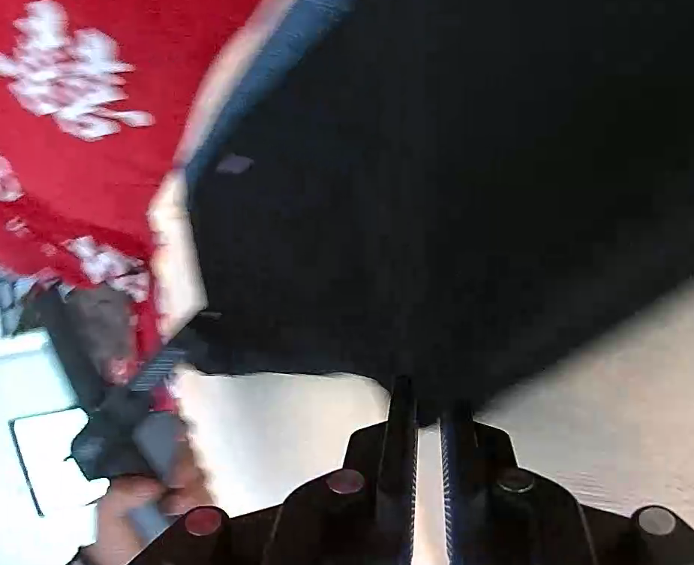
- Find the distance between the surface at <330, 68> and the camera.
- Approx. 19.8 cm
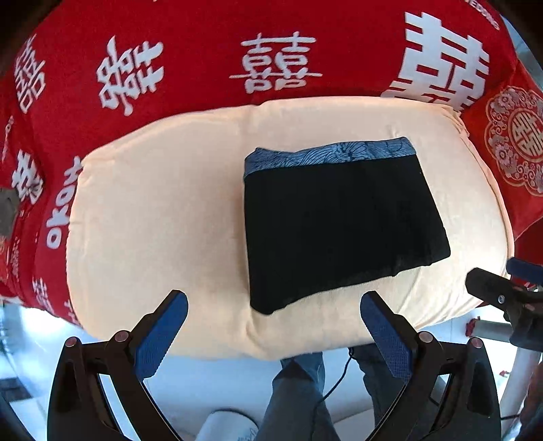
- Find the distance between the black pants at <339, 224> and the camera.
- Approx. 23.5 cm
